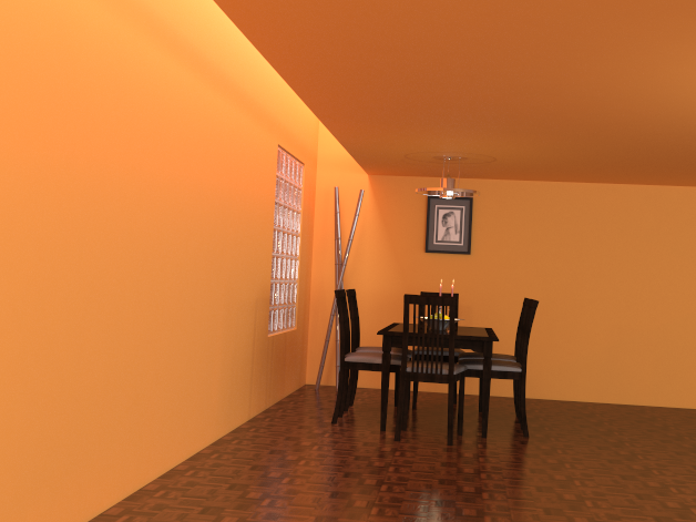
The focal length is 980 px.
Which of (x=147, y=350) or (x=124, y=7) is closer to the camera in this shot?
(x=124, y=7)

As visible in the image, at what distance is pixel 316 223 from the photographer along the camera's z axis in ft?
26.2

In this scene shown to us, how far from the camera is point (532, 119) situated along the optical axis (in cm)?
493

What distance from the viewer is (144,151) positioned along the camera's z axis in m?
3.75

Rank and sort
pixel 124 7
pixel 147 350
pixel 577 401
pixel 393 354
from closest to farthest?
pixel 124 7, pixel 147 350, pixel 393 354, pixel 577 401

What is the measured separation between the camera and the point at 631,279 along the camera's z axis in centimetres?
768

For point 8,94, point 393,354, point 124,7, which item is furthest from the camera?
point 393,354

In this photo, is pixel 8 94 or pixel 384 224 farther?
pixel 384 224

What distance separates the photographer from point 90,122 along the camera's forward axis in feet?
10.5

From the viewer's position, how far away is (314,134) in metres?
7.78

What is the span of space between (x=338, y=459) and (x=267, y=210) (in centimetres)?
192

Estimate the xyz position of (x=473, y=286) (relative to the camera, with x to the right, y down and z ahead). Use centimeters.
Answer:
(100, 20, 782)

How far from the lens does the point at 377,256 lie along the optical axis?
7.92m

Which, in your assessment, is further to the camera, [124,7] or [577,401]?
[577,401]

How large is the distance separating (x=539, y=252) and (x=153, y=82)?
461cm

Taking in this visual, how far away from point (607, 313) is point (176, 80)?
184 inches

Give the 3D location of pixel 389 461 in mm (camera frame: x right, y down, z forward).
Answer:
(200, 964, 4754)

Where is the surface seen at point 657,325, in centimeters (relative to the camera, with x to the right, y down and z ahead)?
(240, 50, 766)

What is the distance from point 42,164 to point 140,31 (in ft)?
3.17

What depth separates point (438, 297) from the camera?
531 centimetres

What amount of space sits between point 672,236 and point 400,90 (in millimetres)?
4065

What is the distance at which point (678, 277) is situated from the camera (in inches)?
301

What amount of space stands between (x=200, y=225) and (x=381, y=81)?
1106 millimetres
